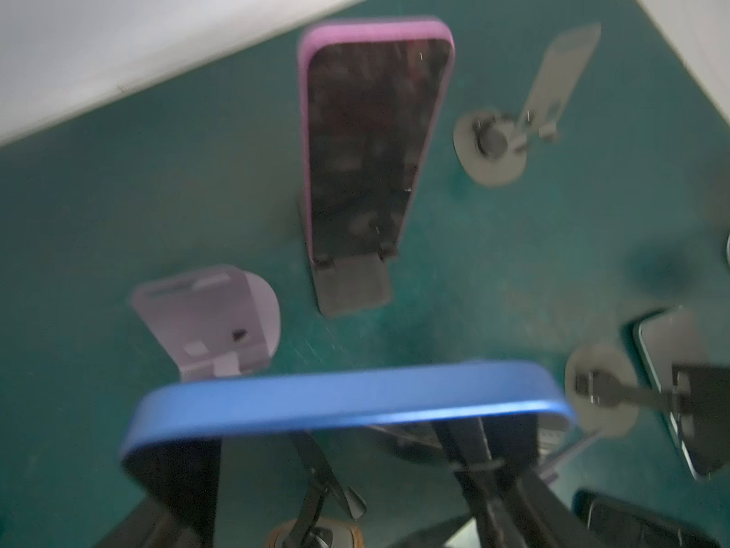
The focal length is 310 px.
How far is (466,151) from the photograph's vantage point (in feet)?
1.118

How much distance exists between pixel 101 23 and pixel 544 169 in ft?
1.453

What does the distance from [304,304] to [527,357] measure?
0.226 m

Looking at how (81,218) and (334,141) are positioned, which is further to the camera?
(81,218)

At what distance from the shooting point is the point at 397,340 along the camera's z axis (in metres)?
0.293

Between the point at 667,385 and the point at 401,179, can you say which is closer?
the point at 401,179

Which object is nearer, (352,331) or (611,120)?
(352,331)

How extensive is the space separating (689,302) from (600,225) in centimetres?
12.9

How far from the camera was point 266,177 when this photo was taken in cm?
28.8

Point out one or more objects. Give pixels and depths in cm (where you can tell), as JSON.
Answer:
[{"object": "black stand", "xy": [352, 284], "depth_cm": 28.4}, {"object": "pink-cased phone", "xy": [364, 142], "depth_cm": 16.1}, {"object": "lilac stand", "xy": [205, 318], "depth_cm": 16.8}, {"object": "blue phone", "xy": [345, 398]}]

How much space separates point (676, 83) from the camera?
42.9 cm

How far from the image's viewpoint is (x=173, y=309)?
0.156 metres

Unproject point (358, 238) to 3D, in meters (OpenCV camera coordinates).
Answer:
(-0.005, -0.024, 0.220)

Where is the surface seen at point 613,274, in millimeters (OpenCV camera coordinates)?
(271, 0, 359)

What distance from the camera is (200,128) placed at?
0.281m

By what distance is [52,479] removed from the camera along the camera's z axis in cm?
21.4

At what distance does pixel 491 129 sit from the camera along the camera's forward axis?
33.6cm

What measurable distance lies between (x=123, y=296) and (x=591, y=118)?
533 mm
